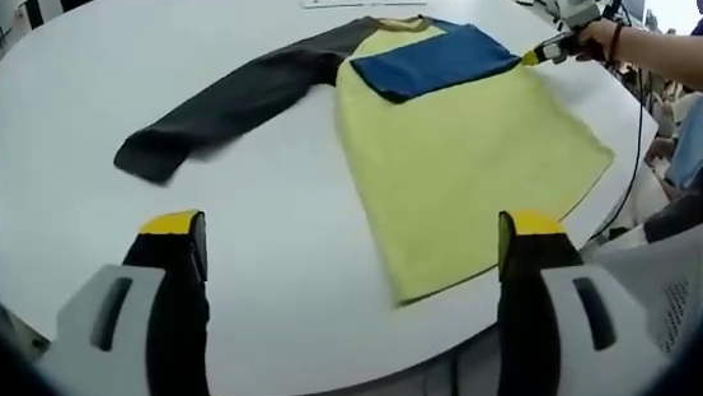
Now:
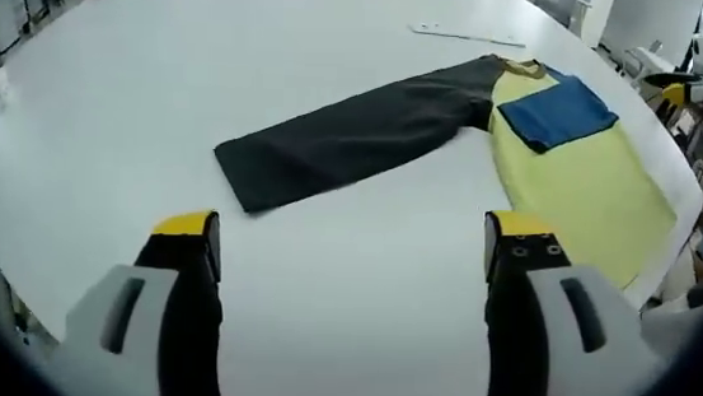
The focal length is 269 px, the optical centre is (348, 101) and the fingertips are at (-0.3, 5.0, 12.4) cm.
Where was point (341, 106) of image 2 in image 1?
[215, 86]
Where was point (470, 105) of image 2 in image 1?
[318, 64]
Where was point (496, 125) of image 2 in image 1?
[342, 80]
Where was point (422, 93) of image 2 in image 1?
[277, 61]
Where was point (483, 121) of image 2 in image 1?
[332, 77]
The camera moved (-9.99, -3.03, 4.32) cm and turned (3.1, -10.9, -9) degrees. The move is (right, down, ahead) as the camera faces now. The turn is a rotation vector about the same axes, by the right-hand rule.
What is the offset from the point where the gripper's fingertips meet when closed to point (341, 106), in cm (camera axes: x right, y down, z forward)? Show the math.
Match in image 1: (215, 86)
Lens distortion: too large to triangulate
Estimated depth ≈ 30.5 cm
Right of the camera = (x - centre x) · depth / focal length = (341 - 348) · 30.5 / 269 = -0.8 cm
Down from the camera = (y - centre y) · depth / focal length = (106 - 101) · 30.5 / 269 = 0.6 cm
Offset = (right, down, depth) - fingertips = (-0.8, 0.6, 30.5) - (-0.3, 5.0, 12.4) = (-0.5, -4.4, 18.1) cm
Between the fingers? no
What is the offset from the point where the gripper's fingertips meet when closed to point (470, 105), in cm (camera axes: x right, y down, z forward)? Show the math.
Match in image 1: (318, 64)
Lens distortion: too large to triangulate
Estimated depth ≈ 30.7 cm
Right of the camera ≈ 15.0 cm
Down from the camera ≈ 0.4 cm
Offset = (right, down, depth) - fingertips = (15.0, 0.4, 30.7) - (-0.3, 5.0, 12.4) = (15.3, -4.6, 18.3) cm
Between the fingers? no
